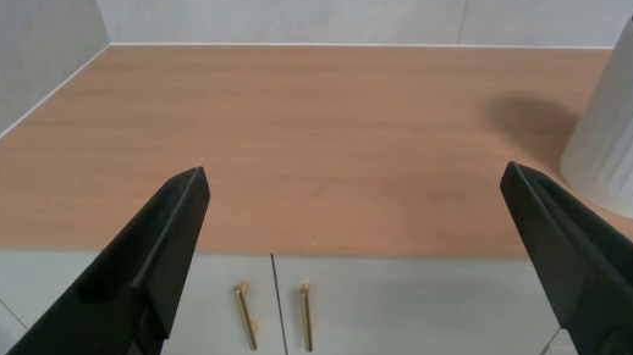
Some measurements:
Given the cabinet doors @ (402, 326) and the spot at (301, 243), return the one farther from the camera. the cabinet doors @ (402, 326)
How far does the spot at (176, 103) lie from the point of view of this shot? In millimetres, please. about 696 millimetres
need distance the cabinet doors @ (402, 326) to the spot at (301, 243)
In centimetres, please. about 23.7 centimetres
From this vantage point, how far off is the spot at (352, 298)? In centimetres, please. about 51.1 centimetres
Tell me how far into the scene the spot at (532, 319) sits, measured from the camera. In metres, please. about 0.534 metres
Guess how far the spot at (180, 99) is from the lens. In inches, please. about 27.9 inches
